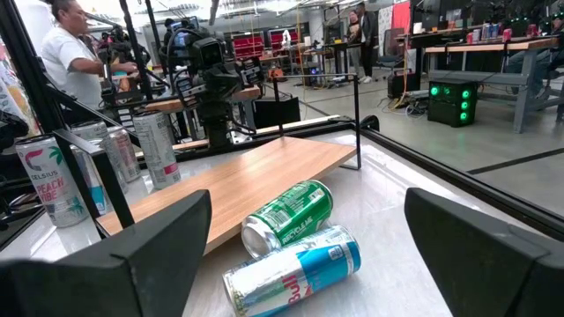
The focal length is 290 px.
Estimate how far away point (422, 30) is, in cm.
370.2
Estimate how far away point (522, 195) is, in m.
1.74
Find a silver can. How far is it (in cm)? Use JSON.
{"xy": [150, 121], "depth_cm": 53.5}
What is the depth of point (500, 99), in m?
3.13
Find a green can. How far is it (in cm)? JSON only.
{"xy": [291, 218], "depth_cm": 34.6}
